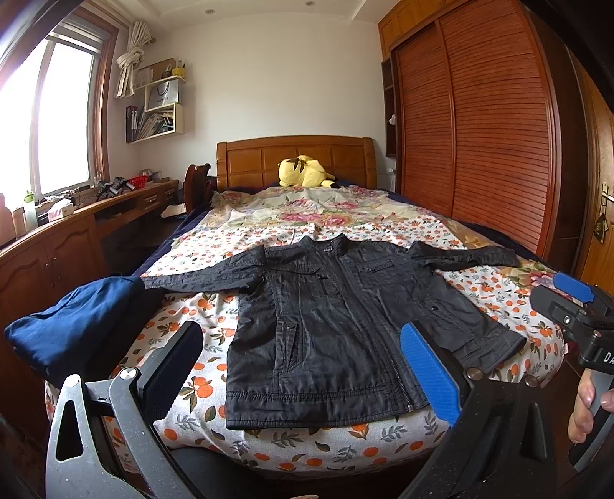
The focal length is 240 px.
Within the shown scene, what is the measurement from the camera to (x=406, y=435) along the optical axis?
8.48 inches

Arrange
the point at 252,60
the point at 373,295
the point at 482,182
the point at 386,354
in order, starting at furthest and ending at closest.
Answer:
the point at 252,60
the point at 482,182
the point at 373,295
the point at 386,354

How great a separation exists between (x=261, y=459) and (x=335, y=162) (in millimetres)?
2106

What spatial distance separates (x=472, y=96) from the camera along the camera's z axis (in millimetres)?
743

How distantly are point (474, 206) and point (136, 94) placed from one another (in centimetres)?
275.0

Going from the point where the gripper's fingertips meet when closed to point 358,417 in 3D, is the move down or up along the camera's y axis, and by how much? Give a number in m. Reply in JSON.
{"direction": "down", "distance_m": 0.162}

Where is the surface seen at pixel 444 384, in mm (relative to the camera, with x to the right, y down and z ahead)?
(53, 47, 67)

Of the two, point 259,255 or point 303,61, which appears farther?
point 303,61

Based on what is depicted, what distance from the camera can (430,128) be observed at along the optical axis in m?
1.216

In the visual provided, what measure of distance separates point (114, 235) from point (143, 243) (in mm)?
216

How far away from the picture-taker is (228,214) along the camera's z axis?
4.359 ft

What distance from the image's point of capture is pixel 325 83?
5.745ft

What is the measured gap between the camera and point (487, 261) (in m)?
0.583

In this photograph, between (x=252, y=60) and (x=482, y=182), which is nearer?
(x=482, y=182)

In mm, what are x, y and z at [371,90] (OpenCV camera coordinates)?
(673, -1619, 1793)

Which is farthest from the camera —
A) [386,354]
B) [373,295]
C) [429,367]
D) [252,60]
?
[252,60]

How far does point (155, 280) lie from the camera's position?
590mm

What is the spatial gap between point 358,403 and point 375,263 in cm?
47.1

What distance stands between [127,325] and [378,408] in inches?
18.11

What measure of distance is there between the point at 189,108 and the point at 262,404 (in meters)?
2.348

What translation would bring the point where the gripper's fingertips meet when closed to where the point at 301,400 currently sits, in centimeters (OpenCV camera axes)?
(0.0, 13.9, 12.2)

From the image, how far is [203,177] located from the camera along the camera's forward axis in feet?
4.887

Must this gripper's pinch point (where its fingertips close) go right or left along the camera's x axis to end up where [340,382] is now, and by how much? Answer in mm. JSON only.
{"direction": "right", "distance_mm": 52}

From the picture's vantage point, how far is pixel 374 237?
897mm

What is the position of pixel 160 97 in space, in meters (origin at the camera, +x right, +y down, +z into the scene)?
(-1.239, -1.409, 1.441)

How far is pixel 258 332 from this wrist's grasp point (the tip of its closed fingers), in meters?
0.283

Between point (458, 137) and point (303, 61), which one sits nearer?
point (458, 137)
